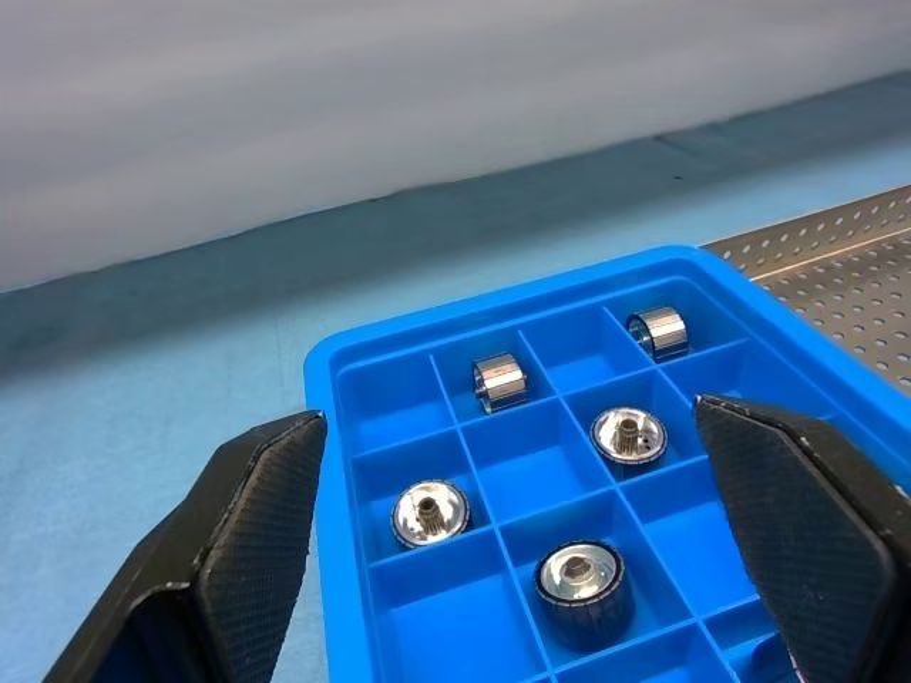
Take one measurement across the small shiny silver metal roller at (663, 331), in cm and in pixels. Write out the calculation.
Real size ≈ 2.8 cm
Endpoints: (637, 341), (684, 325)
Size in the image = √((684 − 637)² + (341 − 325)²) = 50 px
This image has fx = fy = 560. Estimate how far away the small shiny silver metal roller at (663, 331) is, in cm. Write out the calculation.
Depth = focal length × real size ÷ size in the image = 560 × 2.8 ÷ 50 = 31.4 cm
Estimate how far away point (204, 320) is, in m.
0.440
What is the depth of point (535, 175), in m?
0.546
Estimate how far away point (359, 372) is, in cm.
31.2
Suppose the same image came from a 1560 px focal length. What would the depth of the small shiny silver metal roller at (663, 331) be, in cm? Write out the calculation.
Depth = focal length × real size ÷ size in the image = 1560 × 2.8 ÷ 50 = 87.4 cm
